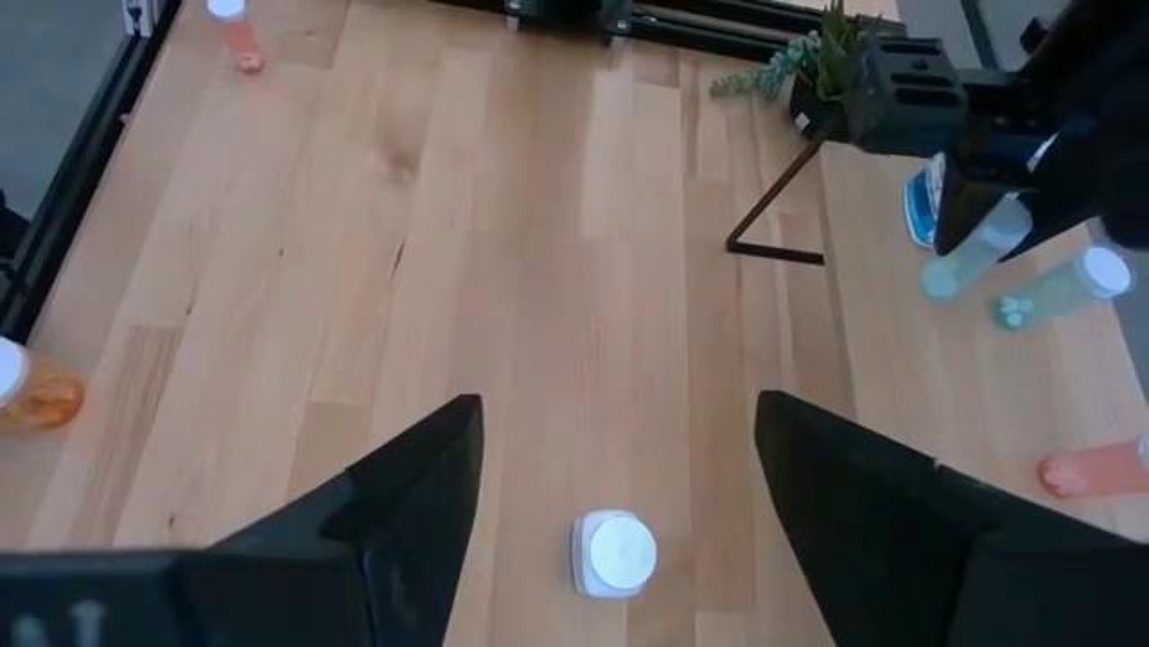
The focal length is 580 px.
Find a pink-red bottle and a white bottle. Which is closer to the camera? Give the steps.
Pink-red bottle: at (1096, 471), depth ≈ 28.9 cm
White bottle: at (616, 552), depth ≈ 32.4 cm
Comparison: 28.9 < 32.4
Closer to the camera: pink-red bottle
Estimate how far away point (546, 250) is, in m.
0.491
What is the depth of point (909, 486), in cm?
6.9
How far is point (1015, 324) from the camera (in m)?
0.347
